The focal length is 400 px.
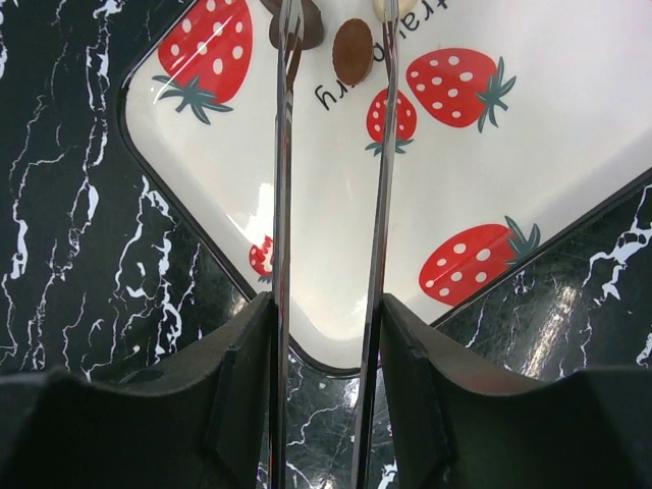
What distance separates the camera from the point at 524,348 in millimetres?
271

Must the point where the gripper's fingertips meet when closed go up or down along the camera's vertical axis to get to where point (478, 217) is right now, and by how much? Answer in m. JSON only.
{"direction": "up", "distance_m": 0.040}

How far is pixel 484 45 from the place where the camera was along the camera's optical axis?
0.786ft

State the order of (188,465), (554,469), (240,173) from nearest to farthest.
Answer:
1. (554,469)
2. (188,465)
3. (240,173)

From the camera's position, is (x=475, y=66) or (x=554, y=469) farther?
(x=475, y=66)

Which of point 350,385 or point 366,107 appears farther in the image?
point 350,385

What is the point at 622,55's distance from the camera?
22.7 centimetres

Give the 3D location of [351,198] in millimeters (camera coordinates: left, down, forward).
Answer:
(-15, -34, 269)

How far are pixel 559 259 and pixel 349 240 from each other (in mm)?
137

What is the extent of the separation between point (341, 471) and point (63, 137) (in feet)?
1.104

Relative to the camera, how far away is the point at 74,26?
285 millimetres

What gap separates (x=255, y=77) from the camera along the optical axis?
26.6 centimetres

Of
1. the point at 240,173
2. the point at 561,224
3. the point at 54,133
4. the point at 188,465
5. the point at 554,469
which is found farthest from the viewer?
the point at 54,133

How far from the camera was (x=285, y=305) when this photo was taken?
289mm

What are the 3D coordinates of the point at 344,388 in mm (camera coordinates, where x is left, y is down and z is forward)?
(-11, 105, 298)

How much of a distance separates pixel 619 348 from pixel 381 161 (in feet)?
0.655

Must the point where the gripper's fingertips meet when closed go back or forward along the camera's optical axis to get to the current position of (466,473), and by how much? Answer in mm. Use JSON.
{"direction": "back", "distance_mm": 87}

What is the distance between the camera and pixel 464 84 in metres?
0.245

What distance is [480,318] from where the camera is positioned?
0.272 meters

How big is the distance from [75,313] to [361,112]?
28.0 cm

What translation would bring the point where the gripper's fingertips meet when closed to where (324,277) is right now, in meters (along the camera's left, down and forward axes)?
(0.002, 0.001, 0.132)

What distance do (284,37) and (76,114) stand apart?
0.558 feet

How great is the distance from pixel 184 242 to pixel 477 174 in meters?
0.213

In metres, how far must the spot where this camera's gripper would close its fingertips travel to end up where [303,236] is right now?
0.134

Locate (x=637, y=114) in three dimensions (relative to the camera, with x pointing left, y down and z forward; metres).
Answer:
(-0.179, -0.078, 0.229)

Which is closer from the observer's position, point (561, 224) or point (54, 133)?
point (561, 224)

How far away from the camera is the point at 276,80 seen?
264 mm
